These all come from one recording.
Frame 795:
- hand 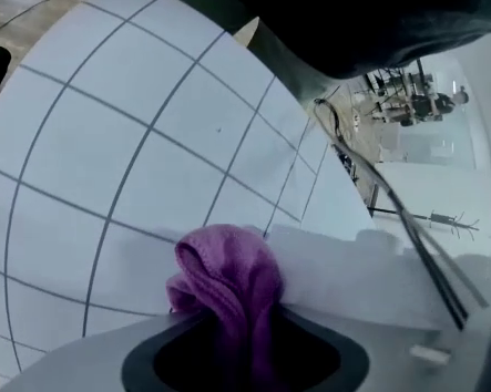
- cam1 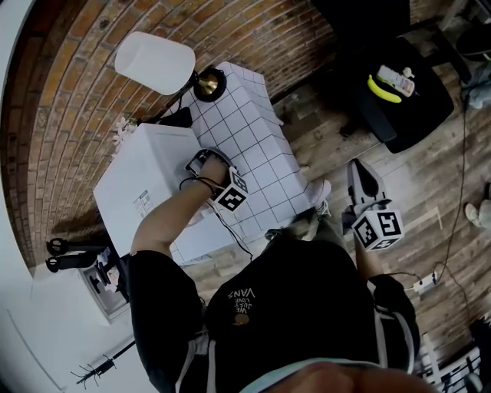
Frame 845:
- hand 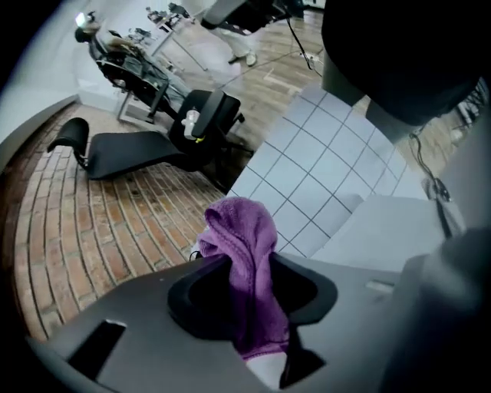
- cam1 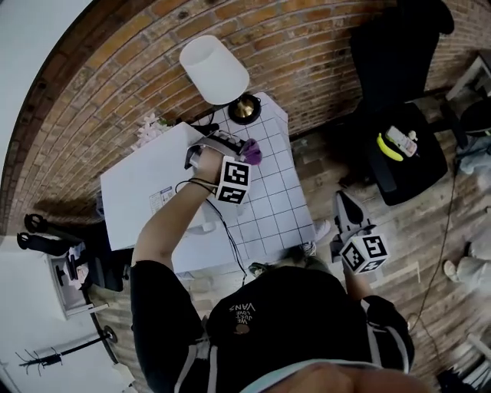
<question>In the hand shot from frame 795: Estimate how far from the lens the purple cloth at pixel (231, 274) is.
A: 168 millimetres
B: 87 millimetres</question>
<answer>B</answer>
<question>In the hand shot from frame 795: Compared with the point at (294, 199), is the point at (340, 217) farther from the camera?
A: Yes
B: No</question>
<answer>A</answer>
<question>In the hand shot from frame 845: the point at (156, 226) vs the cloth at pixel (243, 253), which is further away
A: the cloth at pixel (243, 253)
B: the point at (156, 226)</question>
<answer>B</answer>
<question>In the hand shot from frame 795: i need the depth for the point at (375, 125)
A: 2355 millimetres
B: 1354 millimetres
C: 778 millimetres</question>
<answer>A</answer>
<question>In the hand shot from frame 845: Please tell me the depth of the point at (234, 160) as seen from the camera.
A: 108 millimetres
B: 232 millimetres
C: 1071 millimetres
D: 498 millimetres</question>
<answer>C</answer>
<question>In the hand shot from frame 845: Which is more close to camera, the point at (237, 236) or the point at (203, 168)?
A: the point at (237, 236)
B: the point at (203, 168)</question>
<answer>A</answer>
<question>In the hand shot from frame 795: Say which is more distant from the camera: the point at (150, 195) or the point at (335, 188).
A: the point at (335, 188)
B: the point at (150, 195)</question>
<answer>A</answer>
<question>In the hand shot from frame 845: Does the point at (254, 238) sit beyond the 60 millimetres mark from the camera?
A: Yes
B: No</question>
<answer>A</answer>
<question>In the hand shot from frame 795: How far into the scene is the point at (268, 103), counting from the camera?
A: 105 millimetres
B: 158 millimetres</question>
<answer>B</answer>
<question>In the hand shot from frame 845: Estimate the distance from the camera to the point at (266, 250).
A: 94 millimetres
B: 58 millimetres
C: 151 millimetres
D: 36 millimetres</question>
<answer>A</answer>
